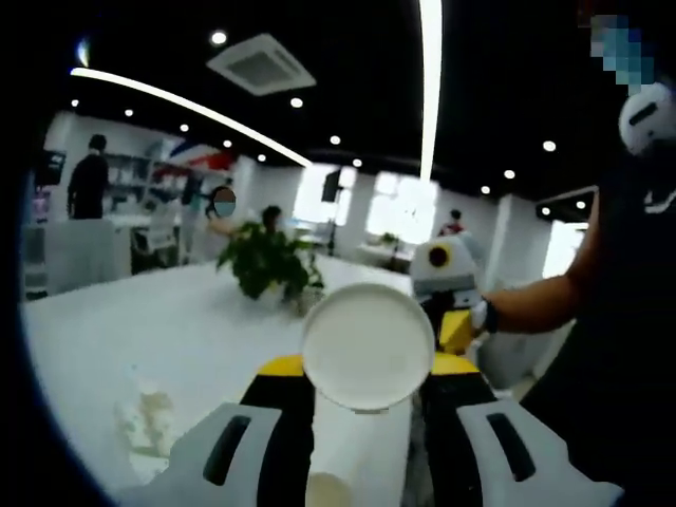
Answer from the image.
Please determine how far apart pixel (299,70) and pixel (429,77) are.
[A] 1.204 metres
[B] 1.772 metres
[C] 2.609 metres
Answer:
A
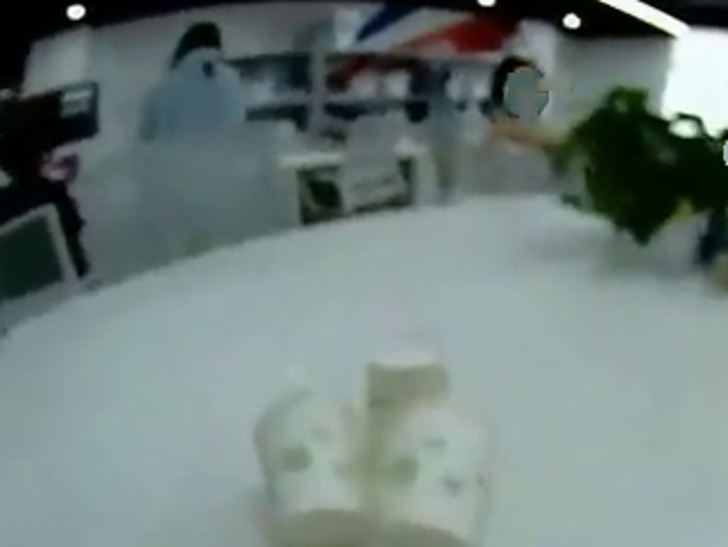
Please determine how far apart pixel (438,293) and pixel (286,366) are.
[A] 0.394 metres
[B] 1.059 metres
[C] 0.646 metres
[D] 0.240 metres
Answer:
D
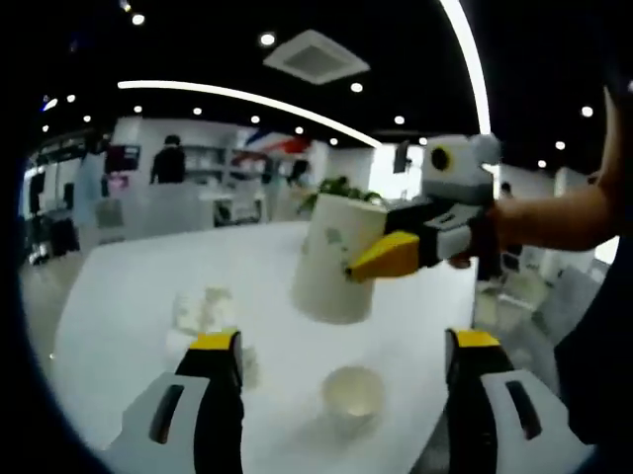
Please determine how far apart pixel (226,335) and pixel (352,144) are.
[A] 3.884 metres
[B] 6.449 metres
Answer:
B
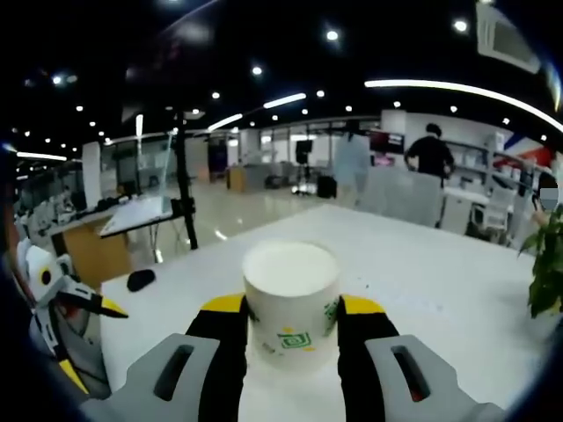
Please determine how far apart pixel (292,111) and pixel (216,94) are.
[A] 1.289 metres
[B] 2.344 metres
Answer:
B
